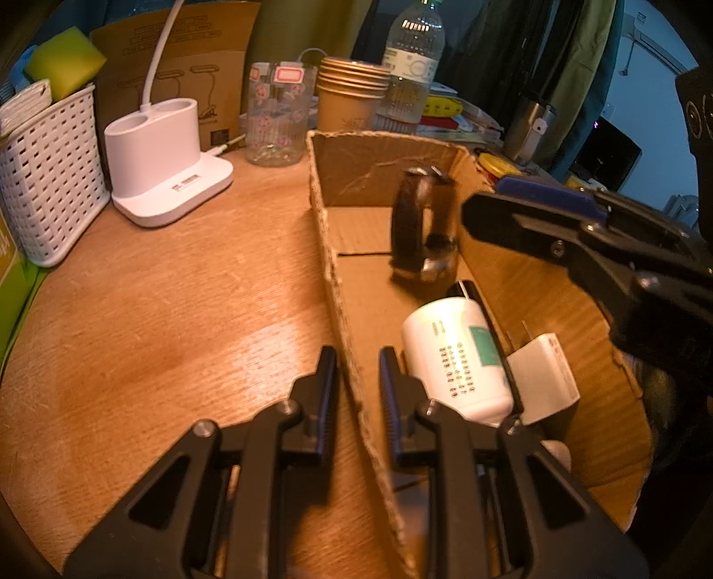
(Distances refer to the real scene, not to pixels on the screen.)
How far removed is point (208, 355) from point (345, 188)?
152 millimetres

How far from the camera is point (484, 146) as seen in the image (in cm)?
47.5

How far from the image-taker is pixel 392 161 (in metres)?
0.19

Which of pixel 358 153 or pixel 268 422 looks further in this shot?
pixel 358 153

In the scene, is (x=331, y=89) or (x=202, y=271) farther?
(x=331, y=89)

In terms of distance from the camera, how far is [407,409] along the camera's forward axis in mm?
79

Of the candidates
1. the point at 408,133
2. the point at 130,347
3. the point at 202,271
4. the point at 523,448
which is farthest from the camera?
the point at 408,133

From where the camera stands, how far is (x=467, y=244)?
0.20m

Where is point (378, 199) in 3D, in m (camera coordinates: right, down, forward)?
(0.021, -0.073, 0.216)

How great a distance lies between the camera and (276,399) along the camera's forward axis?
0.387 ft

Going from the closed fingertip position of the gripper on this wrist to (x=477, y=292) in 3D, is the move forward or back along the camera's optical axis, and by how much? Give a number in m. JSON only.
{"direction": "forward", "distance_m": 0.024}

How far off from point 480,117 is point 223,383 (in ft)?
2.11

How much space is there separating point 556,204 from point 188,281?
0.20m

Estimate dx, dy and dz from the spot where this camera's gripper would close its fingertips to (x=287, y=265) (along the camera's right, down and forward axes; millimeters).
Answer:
(-41, -49, 39)

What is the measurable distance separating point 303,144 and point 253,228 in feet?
0.40

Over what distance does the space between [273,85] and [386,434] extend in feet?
0.86

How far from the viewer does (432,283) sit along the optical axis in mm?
180

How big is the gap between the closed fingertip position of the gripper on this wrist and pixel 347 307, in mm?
35

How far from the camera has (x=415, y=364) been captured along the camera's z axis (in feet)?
0.37

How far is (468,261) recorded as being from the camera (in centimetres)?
19.7

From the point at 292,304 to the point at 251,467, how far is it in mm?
105

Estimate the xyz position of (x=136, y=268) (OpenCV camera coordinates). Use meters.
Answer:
(-0.143, -0.013, 0.139)

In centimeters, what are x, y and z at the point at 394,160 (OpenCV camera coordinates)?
(3.2, -9.8, 19.2)

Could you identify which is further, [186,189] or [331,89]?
[331,89]

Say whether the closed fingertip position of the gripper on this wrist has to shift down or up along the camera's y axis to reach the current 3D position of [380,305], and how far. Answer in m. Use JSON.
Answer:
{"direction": "up", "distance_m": 0.025}

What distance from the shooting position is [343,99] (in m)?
0.22

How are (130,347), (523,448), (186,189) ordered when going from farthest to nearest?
(186,189), (130,347), (523,448)
